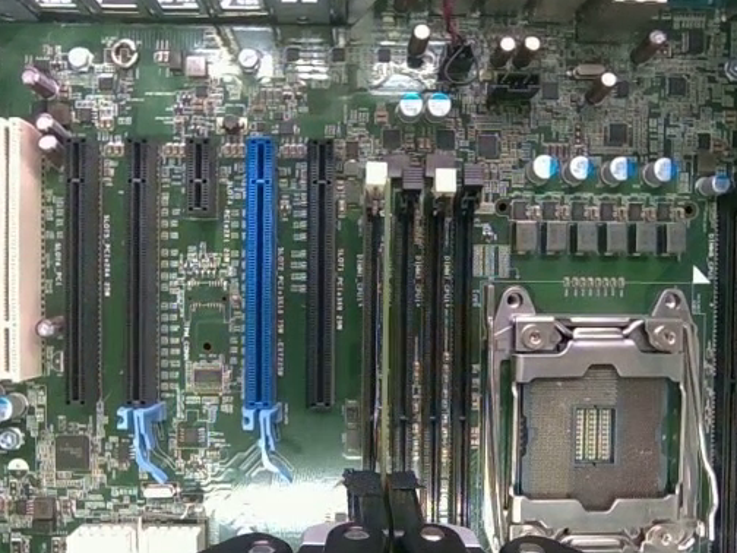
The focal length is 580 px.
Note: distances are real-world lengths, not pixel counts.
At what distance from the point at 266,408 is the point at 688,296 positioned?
0.500 feet

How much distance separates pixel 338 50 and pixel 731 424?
0.626 feet

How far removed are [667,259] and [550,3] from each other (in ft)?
0.315

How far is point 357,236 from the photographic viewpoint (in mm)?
202

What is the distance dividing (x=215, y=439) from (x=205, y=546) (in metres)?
0.038

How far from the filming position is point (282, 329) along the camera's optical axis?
0.200 m

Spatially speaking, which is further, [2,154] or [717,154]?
[717,154]

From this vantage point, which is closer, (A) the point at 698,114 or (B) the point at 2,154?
(B) the point at 2,154

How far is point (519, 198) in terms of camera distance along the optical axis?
20.4 cm

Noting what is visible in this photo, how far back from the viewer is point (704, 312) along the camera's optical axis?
20.4 cm

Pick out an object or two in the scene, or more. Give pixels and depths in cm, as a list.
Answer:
- open processor socket [600, 422]: 19.9 cm

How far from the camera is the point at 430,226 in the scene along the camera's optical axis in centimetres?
20.0

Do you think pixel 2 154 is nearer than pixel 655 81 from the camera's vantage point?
Yes

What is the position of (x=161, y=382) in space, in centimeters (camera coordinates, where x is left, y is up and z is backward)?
(7.2, -3.7, -19.8)

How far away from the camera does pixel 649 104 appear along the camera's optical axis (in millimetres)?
207

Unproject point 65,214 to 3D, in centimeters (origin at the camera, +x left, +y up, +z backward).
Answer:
(10.4, 2.1, -19.5)

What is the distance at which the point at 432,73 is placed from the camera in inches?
8.09

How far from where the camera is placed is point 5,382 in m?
0.193
